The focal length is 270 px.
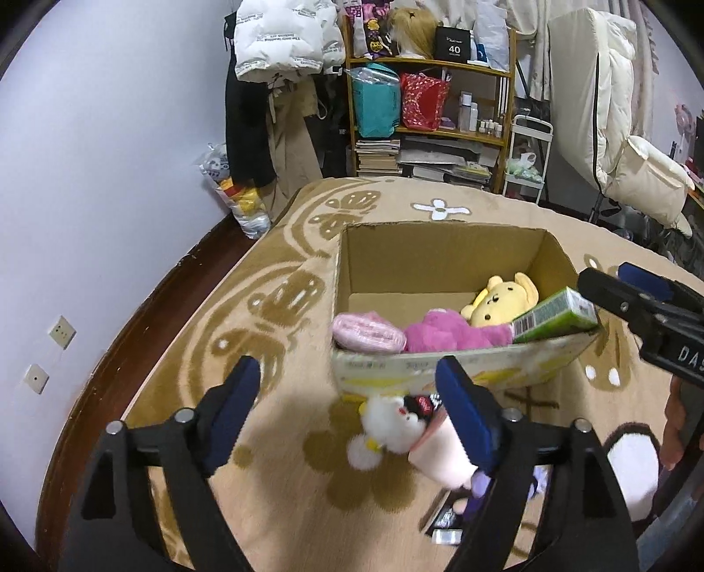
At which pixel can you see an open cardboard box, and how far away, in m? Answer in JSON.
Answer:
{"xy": [445, 260], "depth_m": 0.294}

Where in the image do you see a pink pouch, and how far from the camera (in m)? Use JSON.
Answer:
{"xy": [369, 332], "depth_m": 0.155}

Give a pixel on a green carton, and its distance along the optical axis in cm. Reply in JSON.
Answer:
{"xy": [557, 315], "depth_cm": 17.5}

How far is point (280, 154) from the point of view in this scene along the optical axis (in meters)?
1.031

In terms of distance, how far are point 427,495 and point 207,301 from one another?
38.3cm

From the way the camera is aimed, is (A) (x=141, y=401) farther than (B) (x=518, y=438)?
Yes

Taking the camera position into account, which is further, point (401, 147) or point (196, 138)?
point (401, 147)

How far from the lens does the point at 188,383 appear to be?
10.79 inches

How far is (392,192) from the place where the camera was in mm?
549

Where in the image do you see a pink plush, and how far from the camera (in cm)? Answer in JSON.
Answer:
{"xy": [453, 332], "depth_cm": 22.3}

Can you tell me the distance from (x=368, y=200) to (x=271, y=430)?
1.500 ft

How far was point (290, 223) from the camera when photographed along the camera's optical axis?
1.698 ft

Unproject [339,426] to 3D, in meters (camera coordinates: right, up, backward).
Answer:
(-0.009, -0.132, -0.234)

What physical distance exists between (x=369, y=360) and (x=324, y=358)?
0.128 m

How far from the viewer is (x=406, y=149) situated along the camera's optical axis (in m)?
1.096

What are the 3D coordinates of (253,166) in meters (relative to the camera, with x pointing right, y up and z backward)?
(-0.383, 0.488, -0.974)

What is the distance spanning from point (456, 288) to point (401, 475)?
0.231 meters

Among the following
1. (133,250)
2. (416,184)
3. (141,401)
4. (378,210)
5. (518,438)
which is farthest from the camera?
(133,250)

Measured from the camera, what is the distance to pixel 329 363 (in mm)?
284

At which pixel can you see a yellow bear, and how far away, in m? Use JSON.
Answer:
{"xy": [506, 299], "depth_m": 0.260}

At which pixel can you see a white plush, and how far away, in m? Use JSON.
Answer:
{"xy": [392, 425], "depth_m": 0.203}

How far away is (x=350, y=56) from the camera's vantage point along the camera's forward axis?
807 mm

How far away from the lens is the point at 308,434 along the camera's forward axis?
0.228m
